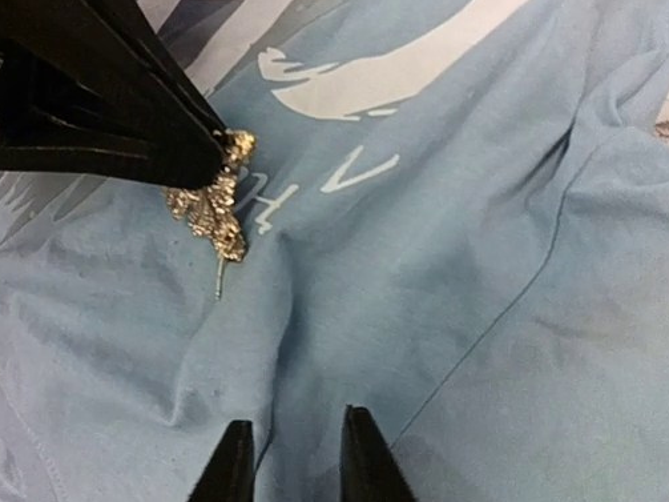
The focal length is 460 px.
Question: Where is the light blue T-shirt at 482,265 left-right relative to the gripper fingers, and how far?
Answer: right: 1.9in

Question: is the small sparkly ornament at 206,208 on the gripper's right side
(yes/no)
Answer: no

Question: If we only count the gripper's forward direction, how far is the small sparkly ornament at 206,208 from the fingertips?
Answer: 2.0in

Question: Vertically, in the tool's frame, how far is it from the tool tip's line to the light blue T-shirt at 482,265?
Answer: up: 1.1in

Question: distance camera the light blue T-shirt at 482,265
Answer: 4.1in

Question: Would the jaws have to travel up or down in the wrist-cam image to be aimed directly at the small sparkly ornament at 206,208?
Answer: up

